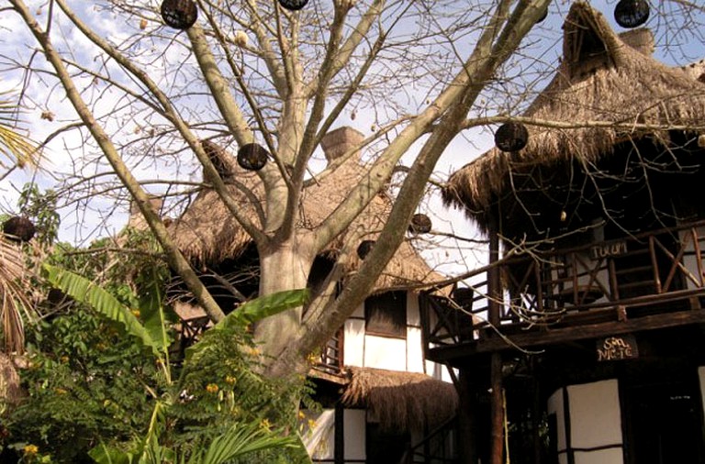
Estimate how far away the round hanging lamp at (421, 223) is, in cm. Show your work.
Edge pixels: (408, 225), (432, 225)
Actual size ≈ 23.2 cm
Size in the image = 432 − 408 = 24 px
Focal length ≈ 840 px
Distance from the camera = focal length × actual size / size in the image = 840 × 23.2 / 24 = 812.0 cm
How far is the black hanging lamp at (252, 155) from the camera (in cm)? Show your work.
Edge pixels: (236, 156), (269, 156)
Actual size ≈ 24.9 cm
Size in the image = 269 − 236 = 33 px
Distance from the camera = focal length × actual size / size in the image = 840 × 24.9 / 33 = 633.8 cm
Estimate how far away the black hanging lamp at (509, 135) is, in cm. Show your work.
Edge pixels: (494, 137), (528, 137)
Actual size ≈ 27.6 cm
Size in the image = 528 − 494 = 34 px
Distance from the camera = focal length × actual size / size in the image = 840 × 27.6 / 34 = 681.9 cm
